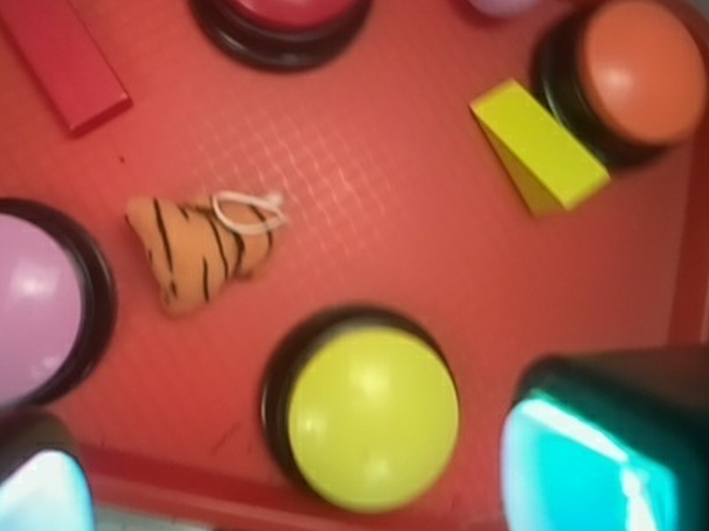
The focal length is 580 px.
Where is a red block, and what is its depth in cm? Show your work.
Pixel: (79, 82)
Opposite edges: (19, 48), (75, 13)
Size in the image = sqrt((75 - 19)^2 + (48 - 13)^2) = 66 px
Real size: about 2.7 cm
Distance from the camera = focal length * real size / size in the image = 580 * 2.7 / 66 = 23.7 cm
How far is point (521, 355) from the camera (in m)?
0.276
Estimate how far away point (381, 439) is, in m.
0.224
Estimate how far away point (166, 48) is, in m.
0.257
